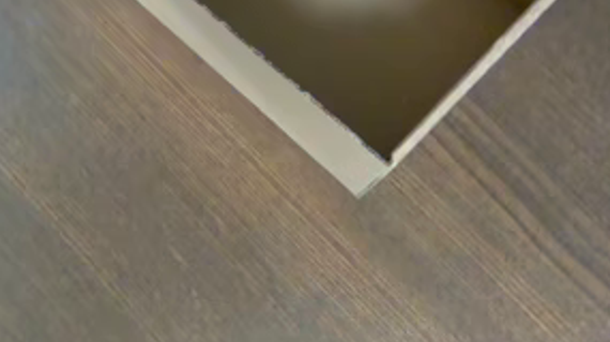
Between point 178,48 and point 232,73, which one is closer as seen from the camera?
point 232,73

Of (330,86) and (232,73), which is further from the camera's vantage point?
(330,86)

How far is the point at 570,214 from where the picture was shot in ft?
1.253

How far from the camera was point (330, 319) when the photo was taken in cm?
36.7

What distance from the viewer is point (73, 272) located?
36.2 cm

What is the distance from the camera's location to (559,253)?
1.241 feet

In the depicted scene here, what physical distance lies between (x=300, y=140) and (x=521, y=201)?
0.116 metres

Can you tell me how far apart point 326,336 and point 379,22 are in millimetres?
170

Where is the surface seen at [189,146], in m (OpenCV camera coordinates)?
(-0.064, -0.014, 0.377)

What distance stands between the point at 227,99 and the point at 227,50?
0.229ft

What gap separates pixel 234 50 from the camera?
0.989ft

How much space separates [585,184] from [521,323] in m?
0.077

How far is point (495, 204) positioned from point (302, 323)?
115 millimetres

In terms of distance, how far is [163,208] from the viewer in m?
0.371

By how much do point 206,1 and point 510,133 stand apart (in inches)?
6.90

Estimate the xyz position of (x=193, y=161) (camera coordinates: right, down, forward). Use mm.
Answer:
(-61, -5, 376)

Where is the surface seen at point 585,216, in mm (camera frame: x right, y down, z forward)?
(136, 24, 382)

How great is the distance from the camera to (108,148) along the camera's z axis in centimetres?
37.4

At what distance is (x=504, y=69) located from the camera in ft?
1.287

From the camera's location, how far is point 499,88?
15.38 inches
